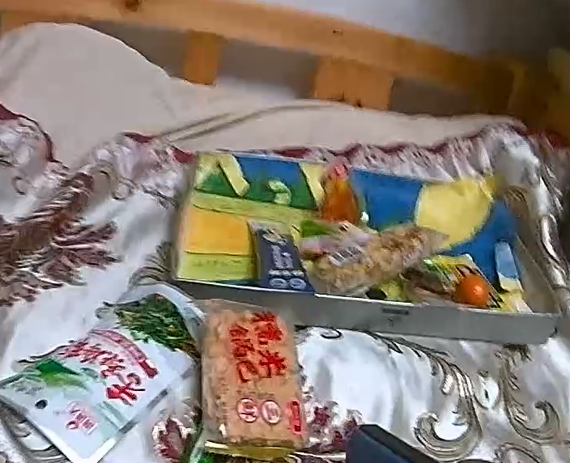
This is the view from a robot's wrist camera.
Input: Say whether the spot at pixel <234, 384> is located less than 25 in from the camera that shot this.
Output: yes
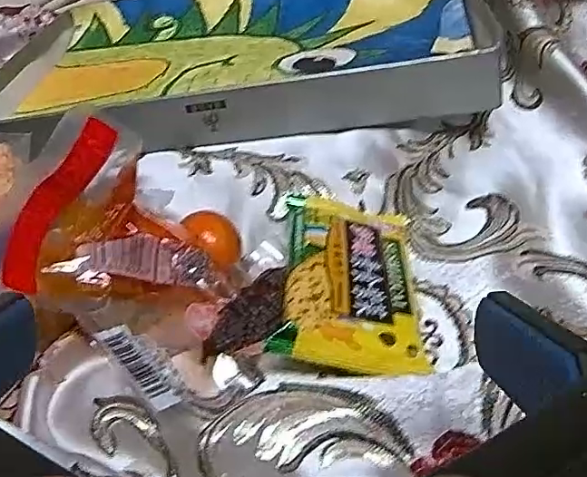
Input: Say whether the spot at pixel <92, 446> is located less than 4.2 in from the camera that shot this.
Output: no
